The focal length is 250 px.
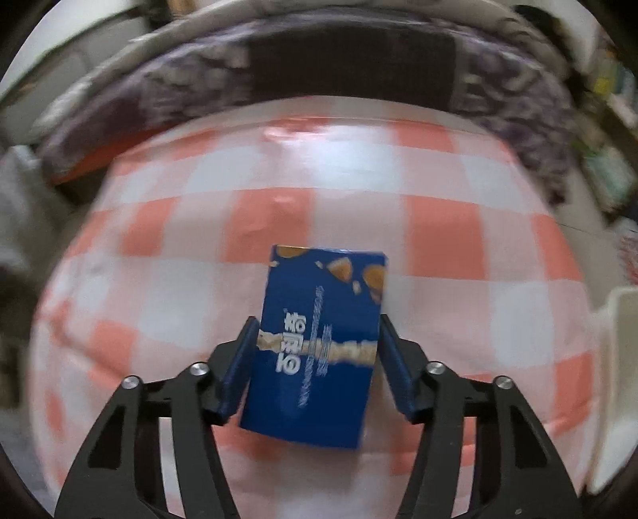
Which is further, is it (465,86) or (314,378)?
(465,86)

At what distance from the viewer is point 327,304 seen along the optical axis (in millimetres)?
104

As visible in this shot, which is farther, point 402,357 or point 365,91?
point 365,91

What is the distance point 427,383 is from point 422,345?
0.134 feet

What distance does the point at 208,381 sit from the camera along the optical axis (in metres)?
0.071

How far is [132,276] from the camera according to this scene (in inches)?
5.88

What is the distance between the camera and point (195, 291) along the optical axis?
13.6 centimetres

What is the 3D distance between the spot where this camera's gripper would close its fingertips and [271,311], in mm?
35

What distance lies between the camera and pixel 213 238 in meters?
0.148

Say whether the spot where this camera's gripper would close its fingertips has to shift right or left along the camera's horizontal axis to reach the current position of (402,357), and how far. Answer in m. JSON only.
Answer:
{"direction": "right", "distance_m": 0.030}

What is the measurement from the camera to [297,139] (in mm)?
179

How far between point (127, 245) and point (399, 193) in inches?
8.52

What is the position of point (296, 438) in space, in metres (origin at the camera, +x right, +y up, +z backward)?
(-0.010, -0.075, -0.084)

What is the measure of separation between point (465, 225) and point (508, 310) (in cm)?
5.6

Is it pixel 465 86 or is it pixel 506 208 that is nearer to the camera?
pixel 506 208

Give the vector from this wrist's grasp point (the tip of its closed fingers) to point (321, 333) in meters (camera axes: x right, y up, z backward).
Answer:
(0.000, 0.006, 0.029)

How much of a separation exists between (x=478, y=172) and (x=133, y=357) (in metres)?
0.276

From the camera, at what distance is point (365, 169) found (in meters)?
0.155

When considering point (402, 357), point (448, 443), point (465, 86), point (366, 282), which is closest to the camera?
point (448, 443)

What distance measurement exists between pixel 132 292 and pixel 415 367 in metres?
0.186

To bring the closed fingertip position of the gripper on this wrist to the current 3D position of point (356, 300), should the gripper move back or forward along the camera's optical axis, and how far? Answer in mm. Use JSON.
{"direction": "back", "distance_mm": 26}

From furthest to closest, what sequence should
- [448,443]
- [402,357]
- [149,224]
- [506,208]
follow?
[149,224]
[506,208]
[402,357]
[448,443]

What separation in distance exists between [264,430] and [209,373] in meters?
0.041

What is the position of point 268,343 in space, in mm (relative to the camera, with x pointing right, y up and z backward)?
(-22, -36, -102)

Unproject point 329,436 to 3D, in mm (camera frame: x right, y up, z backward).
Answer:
(4, -72, -83)

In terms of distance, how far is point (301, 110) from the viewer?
207mm

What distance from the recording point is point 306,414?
88mm
